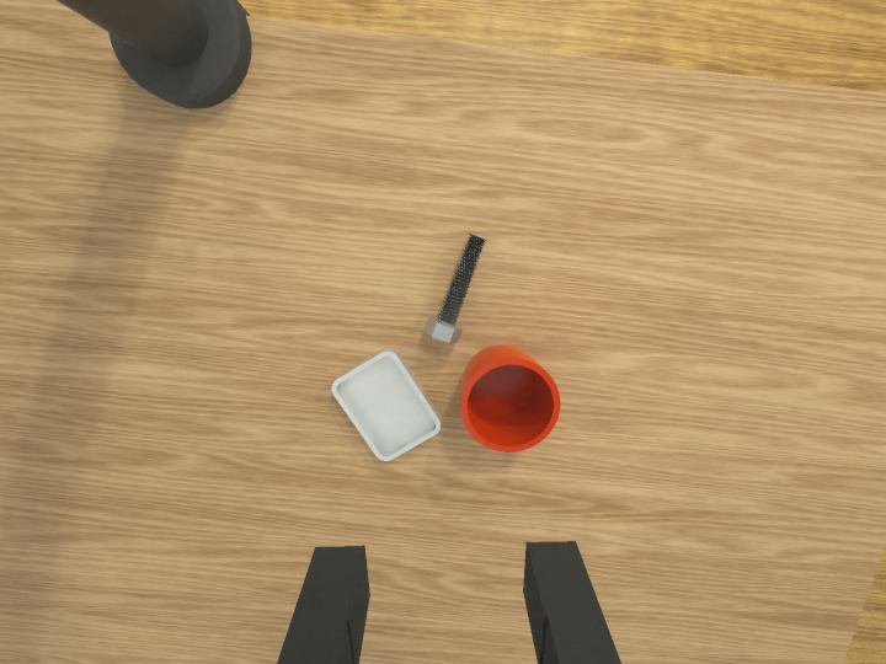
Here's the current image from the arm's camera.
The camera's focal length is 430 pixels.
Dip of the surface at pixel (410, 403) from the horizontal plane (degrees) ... 0
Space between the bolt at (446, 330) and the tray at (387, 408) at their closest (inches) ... 1
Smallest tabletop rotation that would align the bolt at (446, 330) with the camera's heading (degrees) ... 19
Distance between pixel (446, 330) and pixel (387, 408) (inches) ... 4
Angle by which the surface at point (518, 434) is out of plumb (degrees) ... 2
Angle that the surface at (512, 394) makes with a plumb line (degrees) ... 90
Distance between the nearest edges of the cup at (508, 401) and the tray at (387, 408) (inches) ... 1
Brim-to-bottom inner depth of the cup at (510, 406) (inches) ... 2
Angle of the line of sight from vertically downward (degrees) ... 12
